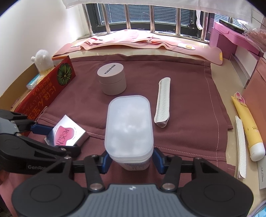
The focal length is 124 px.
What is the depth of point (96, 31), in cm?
66.8
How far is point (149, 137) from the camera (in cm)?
9.7
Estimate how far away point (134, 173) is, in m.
0.162
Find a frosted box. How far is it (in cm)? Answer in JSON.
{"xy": [128, 126], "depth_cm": 10.3}
